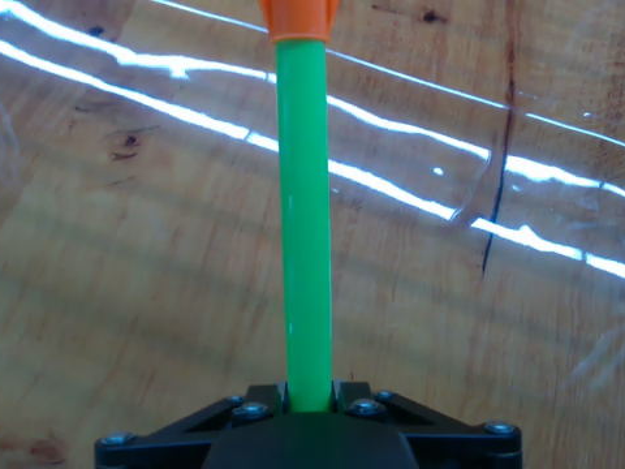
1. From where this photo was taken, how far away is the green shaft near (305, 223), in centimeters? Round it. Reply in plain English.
Relative to the camera, the green shaft near (305, 223) sits at a depth of 14 cm.
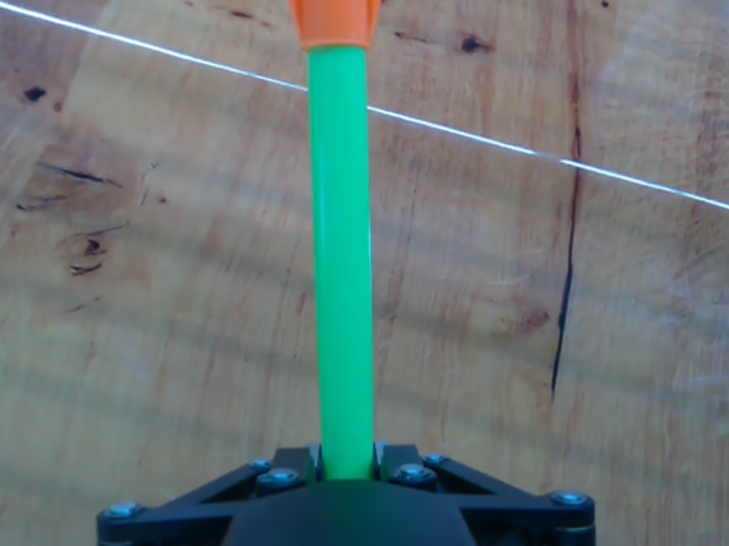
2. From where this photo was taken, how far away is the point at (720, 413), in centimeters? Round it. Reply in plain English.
Relative to the camera, the point at (720, 413) sits at a depth of 33 cm.
